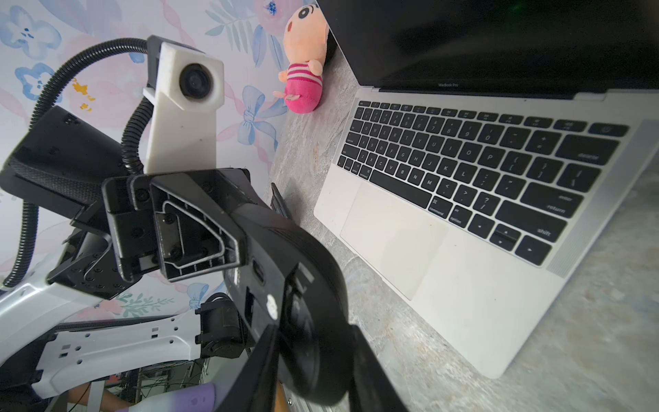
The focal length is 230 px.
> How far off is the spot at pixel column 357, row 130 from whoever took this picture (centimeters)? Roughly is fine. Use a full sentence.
Seen from the camera, the spot at pixel column 357, row 130 lies at a depth of 36 cm.
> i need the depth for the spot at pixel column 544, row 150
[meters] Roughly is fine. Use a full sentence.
The spot at pixel column 544, row 150 lies at roughly 0.18 m from the camera.
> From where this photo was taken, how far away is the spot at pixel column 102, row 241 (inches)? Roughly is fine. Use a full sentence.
Along the camera's viewing axis, the spot at pixel column 102, row 241 is 9 in out.
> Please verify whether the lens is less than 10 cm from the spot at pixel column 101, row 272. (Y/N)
N
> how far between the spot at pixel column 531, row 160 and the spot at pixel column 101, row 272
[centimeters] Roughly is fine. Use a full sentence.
Going straight from the spot at pixel column 531, row 160 to the spot at pixel column 101, row 272 covers 39 cm.
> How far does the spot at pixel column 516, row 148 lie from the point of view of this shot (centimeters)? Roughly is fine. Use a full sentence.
The depth of the spot at pixel column 516, row 148 is 20 cm.
